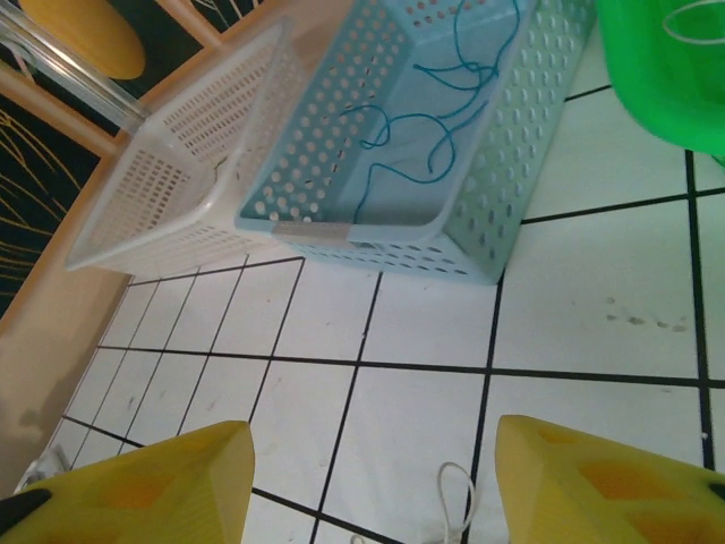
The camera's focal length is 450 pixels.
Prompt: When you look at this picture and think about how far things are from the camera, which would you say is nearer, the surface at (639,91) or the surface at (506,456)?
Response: the surface at (506,456)

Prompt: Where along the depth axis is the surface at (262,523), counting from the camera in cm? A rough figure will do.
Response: 31 centimeters

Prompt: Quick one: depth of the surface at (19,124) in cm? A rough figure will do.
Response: 66 centimeters

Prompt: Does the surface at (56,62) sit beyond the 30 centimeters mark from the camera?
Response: yes

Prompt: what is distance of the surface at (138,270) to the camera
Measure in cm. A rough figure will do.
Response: 57 centimeters

